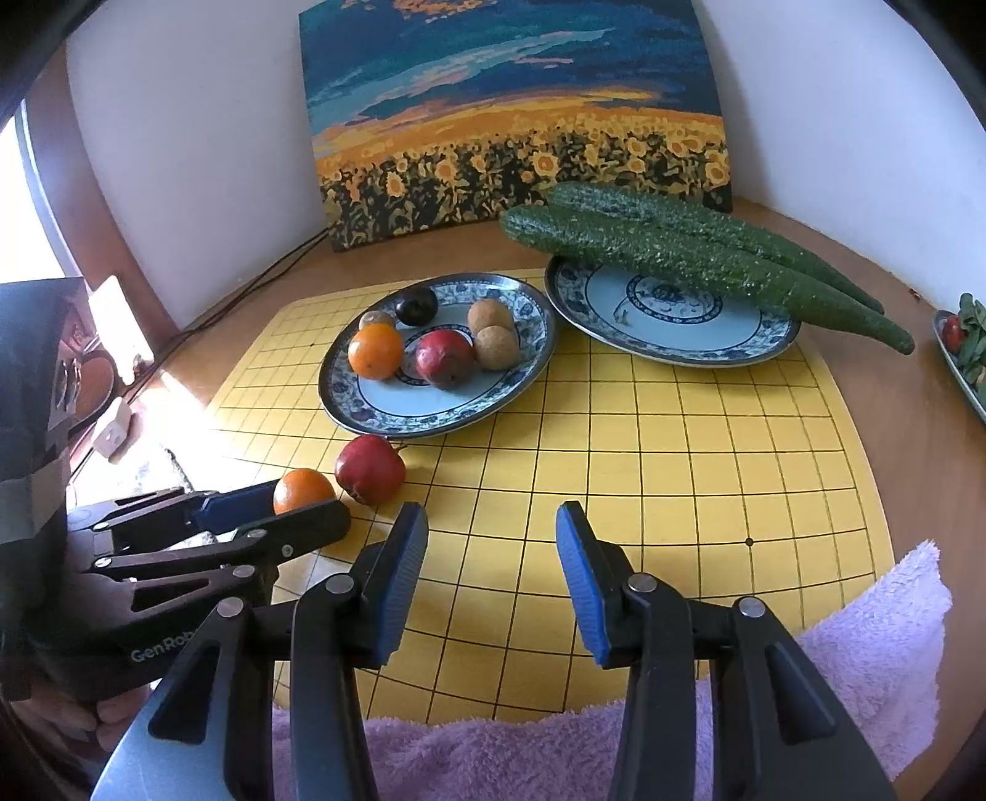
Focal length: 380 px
Would the red fruit located at (371, 471) need a longer hook than the sunflower painting to pull it in to the camera? no
Suppose a leash fixed at the camera lets a toy go as far as the red fruit located at (371, 471) at most. Could the toy get to the sunflower painting? no
